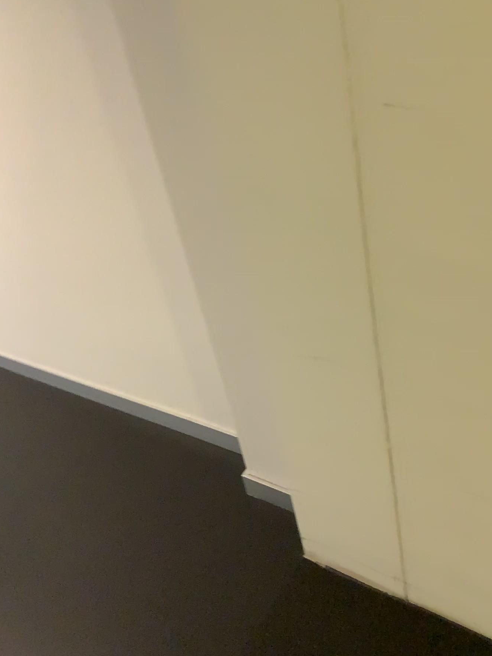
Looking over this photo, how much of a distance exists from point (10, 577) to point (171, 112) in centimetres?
140

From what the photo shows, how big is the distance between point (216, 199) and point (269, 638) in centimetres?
104

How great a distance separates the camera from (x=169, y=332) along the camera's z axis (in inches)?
72.2

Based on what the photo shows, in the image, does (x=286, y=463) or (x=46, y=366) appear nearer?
(x=286, y=463)

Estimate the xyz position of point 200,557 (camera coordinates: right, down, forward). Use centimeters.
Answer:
(-13, 64, 166)

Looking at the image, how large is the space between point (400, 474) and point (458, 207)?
599mm

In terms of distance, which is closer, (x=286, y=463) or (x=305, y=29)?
(x=305, y=29)

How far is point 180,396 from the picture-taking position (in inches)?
78.9

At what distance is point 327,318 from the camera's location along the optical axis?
3.52ft

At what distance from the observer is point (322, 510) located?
1429 millimetres

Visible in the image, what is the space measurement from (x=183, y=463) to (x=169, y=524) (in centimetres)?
25

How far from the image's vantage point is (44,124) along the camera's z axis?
1642 millimetres

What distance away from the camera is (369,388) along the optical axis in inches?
43.6

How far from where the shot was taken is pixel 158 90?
1178 millimetres

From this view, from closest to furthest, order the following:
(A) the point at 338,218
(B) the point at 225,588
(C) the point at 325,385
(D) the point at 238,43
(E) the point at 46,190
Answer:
(D) the point at 238,43, (A) the point at 338,218, (C) the point at 325,385, (B) the point at 225,588, (E) the point at 46,190

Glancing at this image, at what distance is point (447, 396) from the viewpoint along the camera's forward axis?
1.01 meters

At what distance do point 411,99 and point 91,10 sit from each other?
2.89 ft

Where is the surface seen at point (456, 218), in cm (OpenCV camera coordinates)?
(29, -15, 82)

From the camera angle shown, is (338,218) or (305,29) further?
(338,218)

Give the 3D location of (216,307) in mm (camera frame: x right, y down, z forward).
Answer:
(-70, -49, 1428)

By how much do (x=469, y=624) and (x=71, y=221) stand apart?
151 centimetres

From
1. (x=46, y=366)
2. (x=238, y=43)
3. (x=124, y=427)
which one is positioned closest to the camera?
(x=238, y=43)

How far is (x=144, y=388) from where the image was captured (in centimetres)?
212
